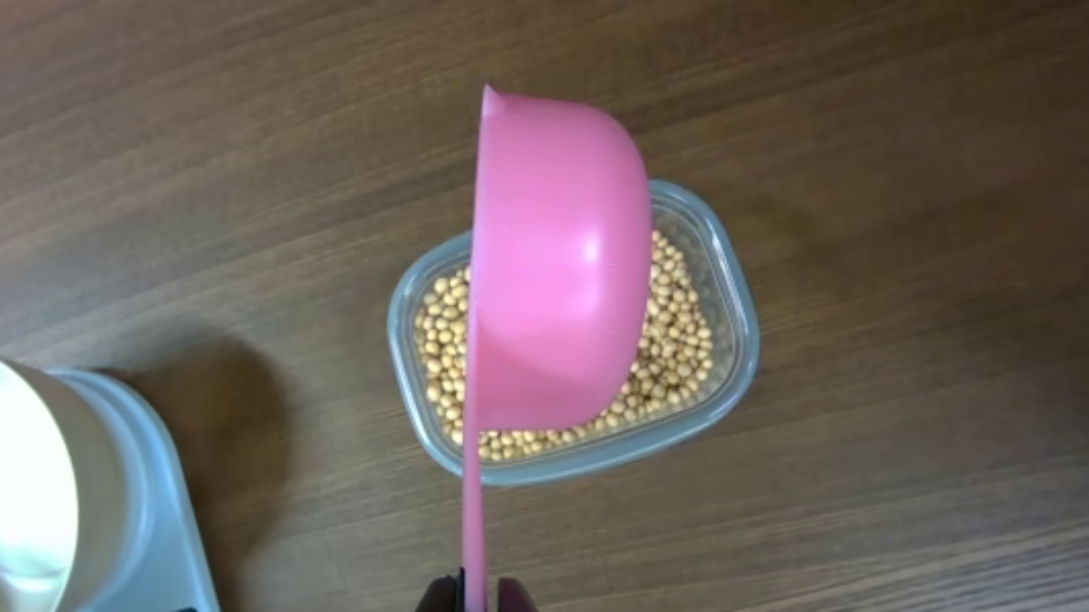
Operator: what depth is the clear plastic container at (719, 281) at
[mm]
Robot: 291mm
